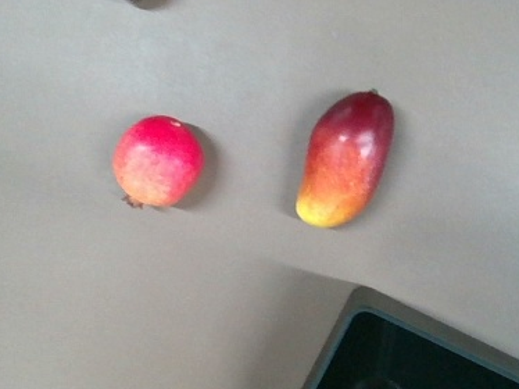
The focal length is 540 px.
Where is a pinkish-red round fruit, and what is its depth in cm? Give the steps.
Pixel: (158, 154)
Edges: (113, 161), (203, 161)
Size in the image = 203 - 113 = 90 px
True size ≈ 7.7 cm
Distance = focal length · true size / size in the image = 540 · 7.7 / 90 = 46.2 cm
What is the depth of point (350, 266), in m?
0.507
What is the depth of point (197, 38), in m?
0.496
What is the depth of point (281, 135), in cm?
49.8
